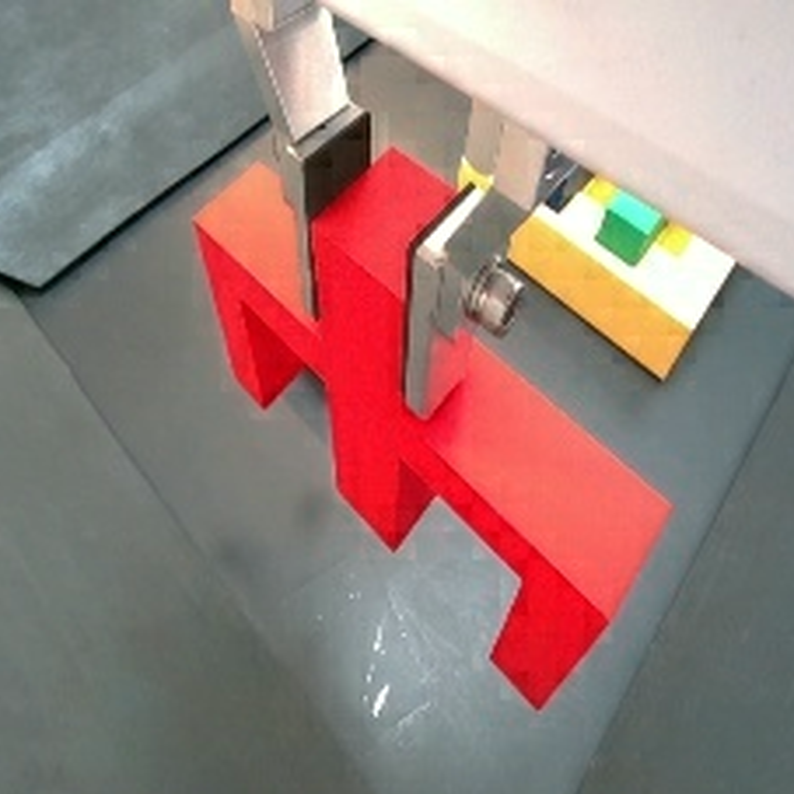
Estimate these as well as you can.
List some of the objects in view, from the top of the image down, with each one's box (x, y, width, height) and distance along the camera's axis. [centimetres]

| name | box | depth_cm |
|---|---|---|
| green block | [598, 192, 67, 74] | 43.6 |
| yellow board | [507, 217, 186, 161] | 45.9 |

